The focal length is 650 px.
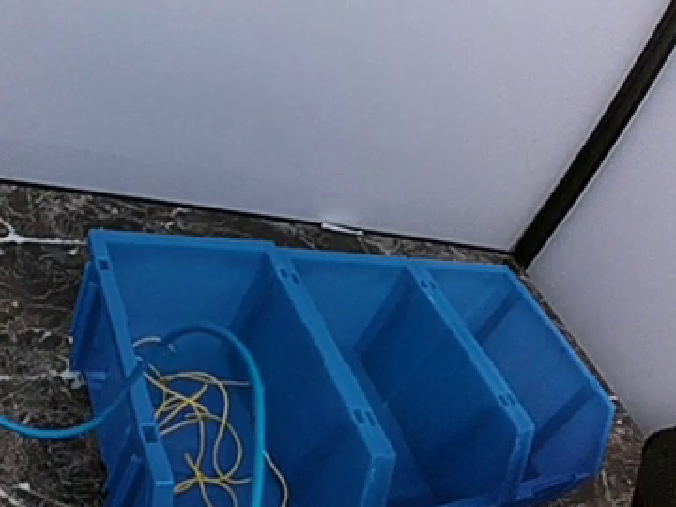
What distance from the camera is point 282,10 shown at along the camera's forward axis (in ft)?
2.084

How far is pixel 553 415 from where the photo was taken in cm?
62.2

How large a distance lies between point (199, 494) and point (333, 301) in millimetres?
221

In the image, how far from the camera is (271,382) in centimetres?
48.6

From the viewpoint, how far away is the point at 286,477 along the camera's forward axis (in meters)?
0.460

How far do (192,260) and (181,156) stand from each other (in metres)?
0.265

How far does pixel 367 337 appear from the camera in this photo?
0.631m

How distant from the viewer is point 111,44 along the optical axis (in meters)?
0.583

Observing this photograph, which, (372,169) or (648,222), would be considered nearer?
(372,169)

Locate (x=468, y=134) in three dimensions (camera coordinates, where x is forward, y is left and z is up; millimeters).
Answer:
(862, -180, 160)

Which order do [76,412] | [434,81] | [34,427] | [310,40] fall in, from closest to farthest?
[34,427], [76,412], [310,40], [434,81]

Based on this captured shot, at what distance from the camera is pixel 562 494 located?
58.2cm

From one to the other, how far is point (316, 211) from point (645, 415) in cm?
56.9

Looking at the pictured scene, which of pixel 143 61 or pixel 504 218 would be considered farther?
pixel 504 218

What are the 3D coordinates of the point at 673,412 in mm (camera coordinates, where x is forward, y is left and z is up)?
(828, -487, -224)

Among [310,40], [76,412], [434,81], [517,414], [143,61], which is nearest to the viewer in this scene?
[76,412]

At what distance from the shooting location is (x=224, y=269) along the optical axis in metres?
0.496

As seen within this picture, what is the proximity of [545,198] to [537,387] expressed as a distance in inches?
18.37

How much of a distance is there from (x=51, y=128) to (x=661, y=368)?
86.1cm

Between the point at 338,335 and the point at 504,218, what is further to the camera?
the point at 504,218

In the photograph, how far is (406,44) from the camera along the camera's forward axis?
0.724 metres

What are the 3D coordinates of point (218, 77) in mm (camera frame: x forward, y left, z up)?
(658, 124, 186)

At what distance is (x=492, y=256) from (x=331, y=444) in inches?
25.05
